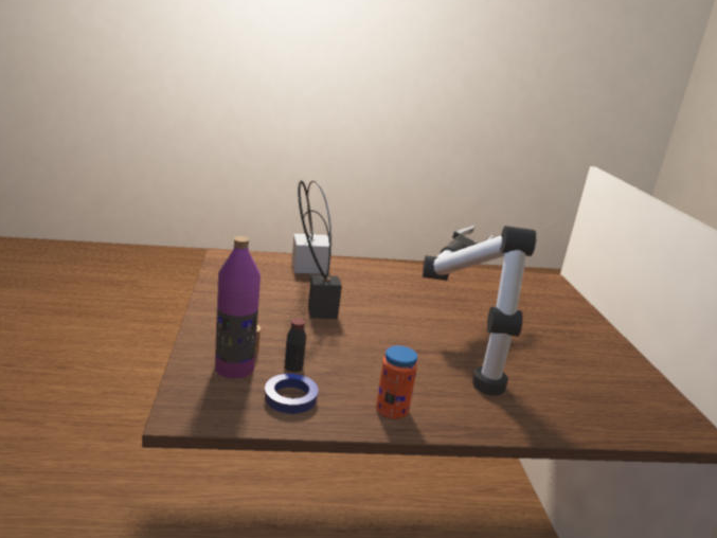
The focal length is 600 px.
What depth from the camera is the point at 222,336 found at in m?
1.286

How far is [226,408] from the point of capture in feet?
4.008

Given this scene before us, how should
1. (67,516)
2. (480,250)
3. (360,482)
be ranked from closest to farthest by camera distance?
1. (480,250)
2. (67,516)
3. (360,482)

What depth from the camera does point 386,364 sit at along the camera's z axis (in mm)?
1220

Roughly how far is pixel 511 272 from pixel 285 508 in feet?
3.972

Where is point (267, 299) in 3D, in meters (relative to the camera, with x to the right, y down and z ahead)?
(-0.257, 0.085, 1.698)

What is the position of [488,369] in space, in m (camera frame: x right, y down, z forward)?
(0.299, 0.230, 1.380)

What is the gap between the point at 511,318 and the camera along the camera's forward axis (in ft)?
4.344

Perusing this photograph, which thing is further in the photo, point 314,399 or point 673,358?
point 673,358

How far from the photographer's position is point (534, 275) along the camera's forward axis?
212.7cm

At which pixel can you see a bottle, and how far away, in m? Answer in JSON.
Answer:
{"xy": [237, 312], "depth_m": 1.258}

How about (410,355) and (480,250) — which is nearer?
(410,355)

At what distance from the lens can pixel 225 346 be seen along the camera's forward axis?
1.292 meters

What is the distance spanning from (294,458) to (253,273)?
1.227 meters

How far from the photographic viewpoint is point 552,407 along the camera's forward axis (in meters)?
1.372

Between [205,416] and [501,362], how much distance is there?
0.656 m

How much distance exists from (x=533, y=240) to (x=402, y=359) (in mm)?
390

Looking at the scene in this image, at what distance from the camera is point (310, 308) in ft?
5.301

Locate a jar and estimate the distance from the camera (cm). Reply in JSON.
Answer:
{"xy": [396, 382], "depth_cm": 121.6}
